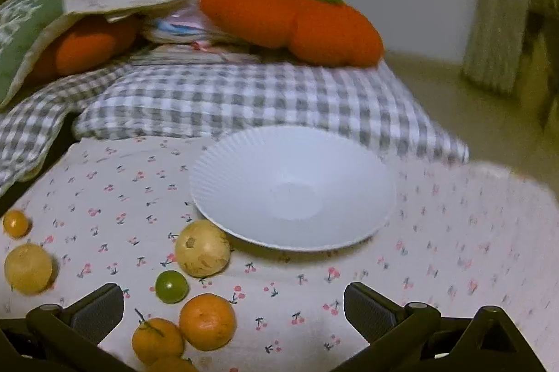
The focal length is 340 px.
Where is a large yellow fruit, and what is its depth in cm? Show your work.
Position in the image: (202, 246)
Endpoints: (189, 224), (214, 273)
Span in pixels = sqrt((214 - 189)^2 + (273 - 224)^2) = 55 px
True span: about 4.8 cm
Distance = focal length * true span / span in pixels = 340 * 4.8 / 55 = 29.7 cm
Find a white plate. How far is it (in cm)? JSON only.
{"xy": [290, 188], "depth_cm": 38.3}
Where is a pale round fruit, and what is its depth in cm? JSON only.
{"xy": [29, 266], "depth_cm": 27.1}
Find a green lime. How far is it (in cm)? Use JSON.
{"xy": [171, 284], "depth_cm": 27.3}
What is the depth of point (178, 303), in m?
0.279
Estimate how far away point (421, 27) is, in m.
1.781
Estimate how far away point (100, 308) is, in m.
0.105
